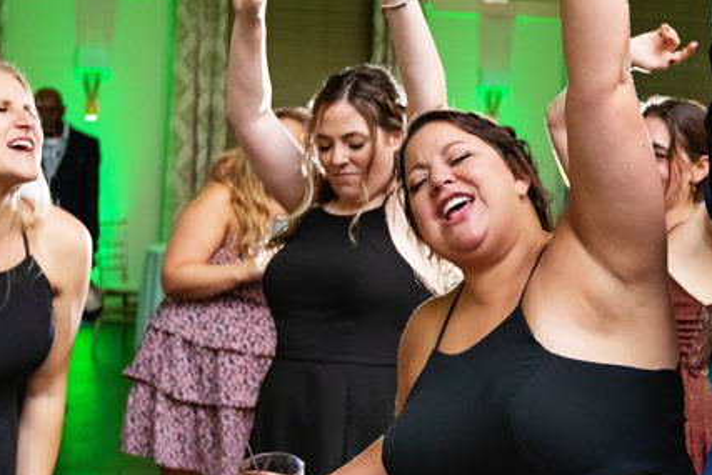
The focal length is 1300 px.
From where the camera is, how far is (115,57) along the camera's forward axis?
11704mm

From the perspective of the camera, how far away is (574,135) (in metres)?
1.50

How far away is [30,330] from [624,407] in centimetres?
129

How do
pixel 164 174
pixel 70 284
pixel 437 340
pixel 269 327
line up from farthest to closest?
1. pixel 164 174
2. pixel 269 327
3. pixel 70 284
4. pixel 437 340

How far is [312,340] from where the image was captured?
3067 mm

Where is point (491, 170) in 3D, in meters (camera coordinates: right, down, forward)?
(0.19, -0.09, 1.81)

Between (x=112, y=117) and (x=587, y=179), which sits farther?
(x=112, y=117)

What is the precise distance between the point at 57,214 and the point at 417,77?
0.77 meters

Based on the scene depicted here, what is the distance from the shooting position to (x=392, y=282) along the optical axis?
118 inches

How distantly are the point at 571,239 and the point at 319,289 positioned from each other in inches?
57.4

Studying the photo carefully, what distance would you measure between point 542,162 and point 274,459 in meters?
12.2

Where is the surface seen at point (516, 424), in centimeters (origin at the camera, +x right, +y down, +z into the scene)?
(19, 22, 156)

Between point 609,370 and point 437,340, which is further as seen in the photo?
point 437,340

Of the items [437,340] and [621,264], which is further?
[437,340]

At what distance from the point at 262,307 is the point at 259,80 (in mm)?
1396

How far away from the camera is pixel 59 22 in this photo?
11.6m

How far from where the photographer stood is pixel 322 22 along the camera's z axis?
1181cm

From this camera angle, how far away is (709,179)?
140cm

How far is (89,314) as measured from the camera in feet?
30.0

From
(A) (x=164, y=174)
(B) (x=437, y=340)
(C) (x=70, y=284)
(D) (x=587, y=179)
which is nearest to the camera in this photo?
(D) (x=587, y=179)

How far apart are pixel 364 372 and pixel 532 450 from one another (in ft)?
4.88

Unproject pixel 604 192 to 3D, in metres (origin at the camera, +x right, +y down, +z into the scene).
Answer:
(0.29, -0.05, 1.52)

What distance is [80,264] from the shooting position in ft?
8.71
